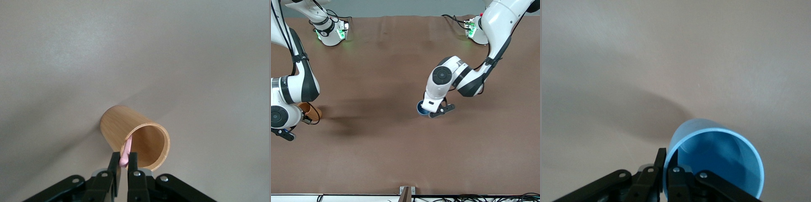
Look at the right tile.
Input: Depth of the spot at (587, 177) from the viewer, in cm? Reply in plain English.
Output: Approximately 27.7 centimetres.
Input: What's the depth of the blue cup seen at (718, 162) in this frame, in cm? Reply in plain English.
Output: About 19.4 centimetres from the camera.
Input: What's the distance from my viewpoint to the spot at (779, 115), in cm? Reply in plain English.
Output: It's roughly 25.8 centimetres from the lens.
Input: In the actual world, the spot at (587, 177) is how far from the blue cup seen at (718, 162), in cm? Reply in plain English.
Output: I'd say 22.8 centimetres.
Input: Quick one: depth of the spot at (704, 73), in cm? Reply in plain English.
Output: It's 24.7 centimetres away.
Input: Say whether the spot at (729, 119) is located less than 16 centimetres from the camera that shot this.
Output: no
